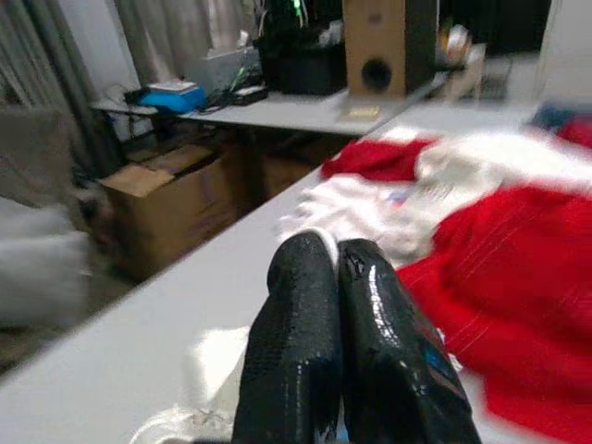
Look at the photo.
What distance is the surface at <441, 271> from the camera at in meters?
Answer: 0.435m
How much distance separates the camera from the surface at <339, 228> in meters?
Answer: 0.609m
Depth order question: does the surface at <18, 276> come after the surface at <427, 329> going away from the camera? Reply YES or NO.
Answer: YES
